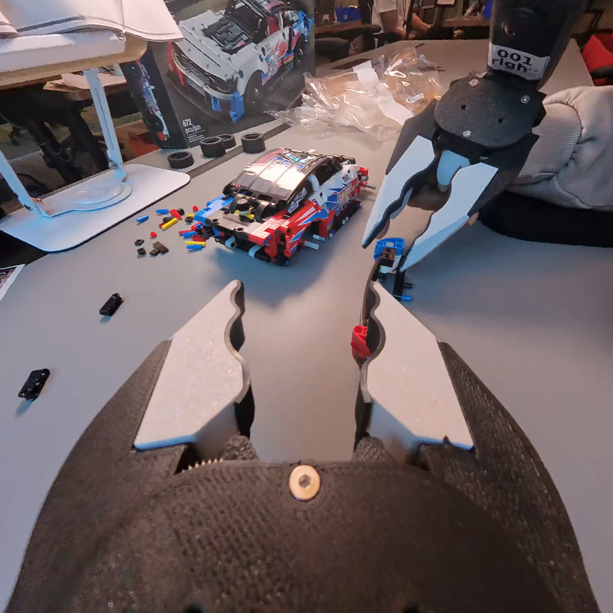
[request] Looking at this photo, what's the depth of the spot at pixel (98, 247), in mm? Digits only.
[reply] 306
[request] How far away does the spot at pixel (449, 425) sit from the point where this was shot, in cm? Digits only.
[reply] 6.5
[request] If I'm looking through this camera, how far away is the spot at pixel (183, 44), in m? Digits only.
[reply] 0.433
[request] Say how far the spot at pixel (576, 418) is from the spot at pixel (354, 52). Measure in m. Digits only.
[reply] 3.256
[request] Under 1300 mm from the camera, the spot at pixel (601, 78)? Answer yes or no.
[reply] Yes.
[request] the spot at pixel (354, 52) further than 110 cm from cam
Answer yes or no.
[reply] Yes.
